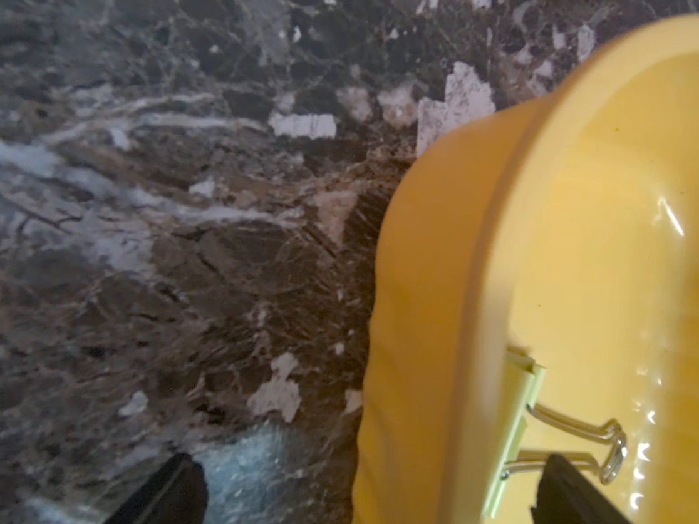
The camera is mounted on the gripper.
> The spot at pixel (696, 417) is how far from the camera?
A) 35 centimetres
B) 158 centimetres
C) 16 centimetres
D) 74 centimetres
C
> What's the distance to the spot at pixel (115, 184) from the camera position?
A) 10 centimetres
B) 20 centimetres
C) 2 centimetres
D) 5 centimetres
A
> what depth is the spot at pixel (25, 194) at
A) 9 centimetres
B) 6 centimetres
A
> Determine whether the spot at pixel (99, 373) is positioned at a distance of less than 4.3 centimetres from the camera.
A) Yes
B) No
B
